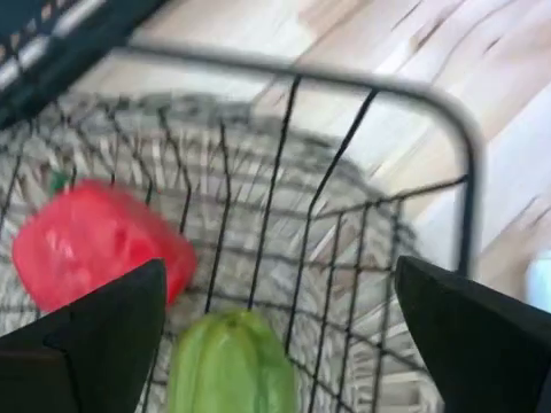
**Treating the image as a 2D array with row 0 at the bottom, is the red fruit at (94, 242) in a higher-numbered row than the green pear-like fruit at (227, 366)?**
yes

**If the arm must stay on the far side of the green pear-like fruit at (227, 366) from the red fruit at (94, 242), which side of the green pear-like fruit at (227, 366) should it be on, left or right?**
right

